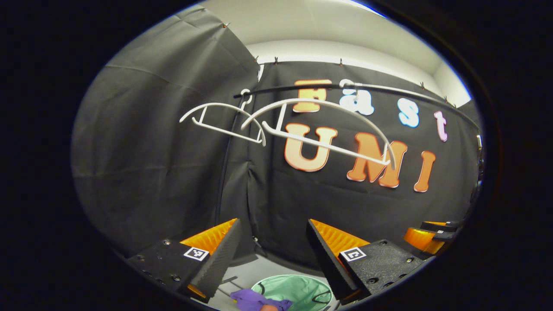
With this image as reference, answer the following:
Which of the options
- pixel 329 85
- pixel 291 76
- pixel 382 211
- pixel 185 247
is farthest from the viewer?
pixel 291 76

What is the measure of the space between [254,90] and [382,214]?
1427 mm

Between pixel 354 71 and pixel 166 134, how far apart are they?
125.2cm

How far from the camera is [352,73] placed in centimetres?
72.5

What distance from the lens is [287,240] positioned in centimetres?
84.3

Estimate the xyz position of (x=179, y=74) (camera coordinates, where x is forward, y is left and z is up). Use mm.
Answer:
(383, 425, 417)

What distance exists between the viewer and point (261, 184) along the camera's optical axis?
995 millimetres

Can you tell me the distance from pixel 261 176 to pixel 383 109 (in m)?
1.005

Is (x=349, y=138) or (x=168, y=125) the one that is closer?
(x=168, y=125)

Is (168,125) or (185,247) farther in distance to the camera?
(168,125)

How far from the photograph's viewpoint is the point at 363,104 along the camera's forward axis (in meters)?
0.689

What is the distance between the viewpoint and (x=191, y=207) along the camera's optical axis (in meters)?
0.557

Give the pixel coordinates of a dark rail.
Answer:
(388, 90)

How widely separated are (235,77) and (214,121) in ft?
1.369

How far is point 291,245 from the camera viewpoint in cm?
82.2

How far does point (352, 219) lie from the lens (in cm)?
67.7

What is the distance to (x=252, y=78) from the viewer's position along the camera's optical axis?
982mm

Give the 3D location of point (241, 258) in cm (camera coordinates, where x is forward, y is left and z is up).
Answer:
(79.8, 27.4, -90.8)
